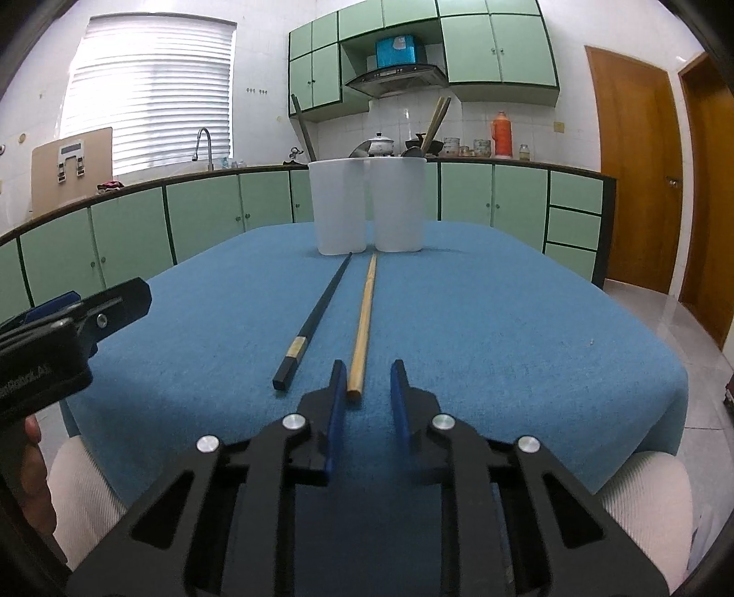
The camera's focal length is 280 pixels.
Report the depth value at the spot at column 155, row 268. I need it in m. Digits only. 1.137
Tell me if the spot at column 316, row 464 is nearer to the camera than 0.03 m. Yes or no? No
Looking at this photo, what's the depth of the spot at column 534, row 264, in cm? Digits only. 30.9
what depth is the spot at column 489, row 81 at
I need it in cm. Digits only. 131.8
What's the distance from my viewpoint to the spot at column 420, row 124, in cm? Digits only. 206.9
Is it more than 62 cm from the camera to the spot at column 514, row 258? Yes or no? No
